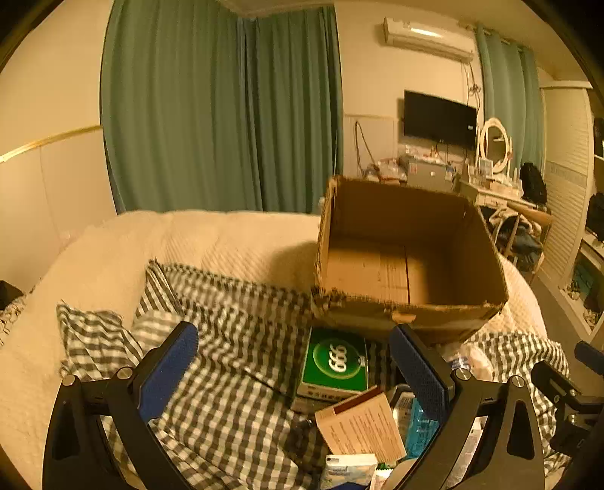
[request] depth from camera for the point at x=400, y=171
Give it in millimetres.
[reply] ~1584 mm
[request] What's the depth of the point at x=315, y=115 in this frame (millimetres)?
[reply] ~1847 mm
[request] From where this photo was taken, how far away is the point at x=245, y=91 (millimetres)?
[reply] ~1793 mm
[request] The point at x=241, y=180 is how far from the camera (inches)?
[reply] ~82.8 in
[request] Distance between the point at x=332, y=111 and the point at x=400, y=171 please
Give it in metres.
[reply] ~0.844 m
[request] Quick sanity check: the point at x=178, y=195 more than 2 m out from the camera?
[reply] no
